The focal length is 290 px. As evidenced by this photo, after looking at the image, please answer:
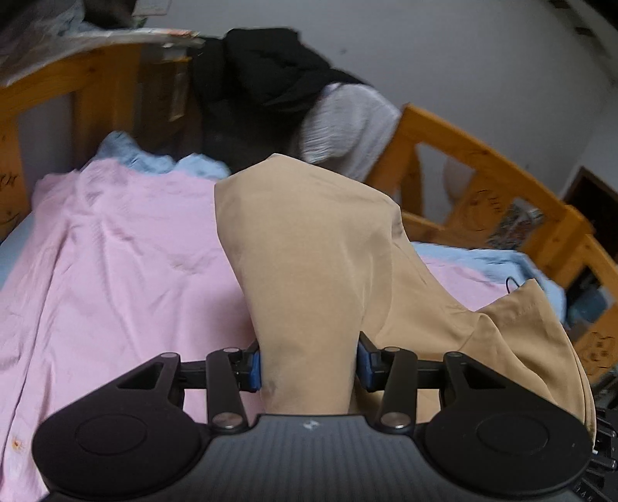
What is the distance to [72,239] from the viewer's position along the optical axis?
25.4 centimetres

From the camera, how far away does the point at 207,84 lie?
2.078 ft

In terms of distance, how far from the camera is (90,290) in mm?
224

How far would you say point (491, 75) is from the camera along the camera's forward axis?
149.4 centimetres

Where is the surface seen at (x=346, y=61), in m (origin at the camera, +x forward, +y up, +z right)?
(1.610, 1.397, 0.258)

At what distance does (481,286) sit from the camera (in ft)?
1.648

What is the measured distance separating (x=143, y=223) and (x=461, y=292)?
51.1 centimetres

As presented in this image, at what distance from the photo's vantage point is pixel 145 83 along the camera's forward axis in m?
0.484

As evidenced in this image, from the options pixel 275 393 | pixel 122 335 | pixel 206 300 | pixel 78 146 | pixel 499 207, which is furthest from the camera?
pixel 499 207

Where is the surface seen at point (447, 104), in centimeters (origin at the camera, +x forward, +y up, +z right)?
(171.8, 119.6, 103.2)

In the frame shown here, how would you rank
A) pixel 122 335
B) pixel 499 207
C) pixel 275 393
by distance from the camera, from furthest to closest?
pixel 499 207
pixel 122 335
pixel 275 393

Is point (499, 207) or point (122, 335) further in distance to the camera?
point (499, 207)

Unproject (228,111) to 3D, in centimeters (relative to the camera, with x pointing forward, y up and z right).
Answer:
(66.3, 40.8, -21.2)

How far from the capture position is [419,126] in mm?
429

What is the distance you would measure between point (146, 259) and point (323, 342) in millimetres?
247

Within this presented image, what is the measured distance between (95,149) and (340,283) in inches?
20.72

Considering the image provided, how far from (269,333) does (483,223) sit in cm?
59.5

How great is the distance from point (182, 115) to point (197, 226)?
64.5 centimetres

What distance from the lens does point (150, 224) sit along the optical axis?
0.318 meters

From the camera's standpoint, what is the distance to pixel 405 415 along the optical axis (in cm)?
6.0

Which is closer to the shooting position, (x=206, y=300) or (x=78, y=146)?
(x=206, y=300)

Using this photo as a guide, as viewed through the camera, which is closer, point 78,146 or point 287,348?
point 287,348

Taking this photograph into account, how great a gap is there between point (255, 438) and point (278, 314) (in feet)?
0.244
